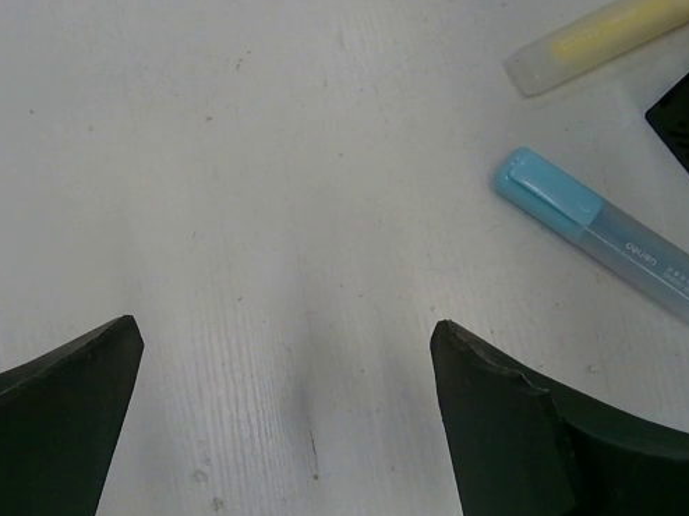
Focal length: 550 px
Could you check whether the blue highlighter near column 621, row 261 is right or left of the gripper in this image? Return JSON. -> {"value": "right"}
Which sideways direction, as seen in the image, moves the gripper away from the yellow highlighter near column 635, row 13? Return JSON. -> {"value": "left"}
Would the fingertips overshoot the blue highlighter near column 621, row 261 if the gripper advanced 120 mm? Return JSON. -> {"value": true}
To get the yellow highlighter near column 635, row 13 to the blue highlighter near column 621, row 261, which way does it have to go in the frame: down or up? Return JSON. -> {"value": "down"}
